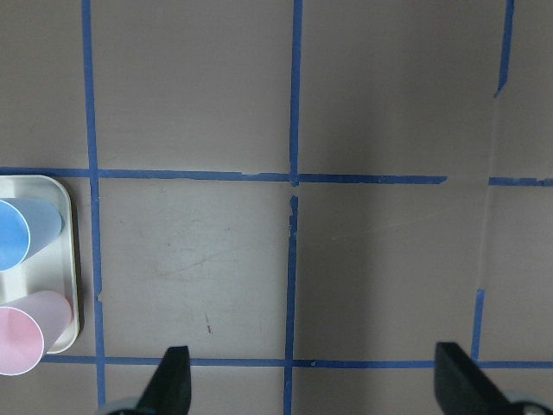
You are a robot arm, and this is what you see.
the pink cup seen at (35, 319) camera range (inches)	16.6
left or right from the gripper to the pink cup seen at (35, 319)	left
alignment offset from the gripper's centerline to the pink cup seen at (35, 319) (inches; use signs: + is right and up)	(-10.6, -3.5)
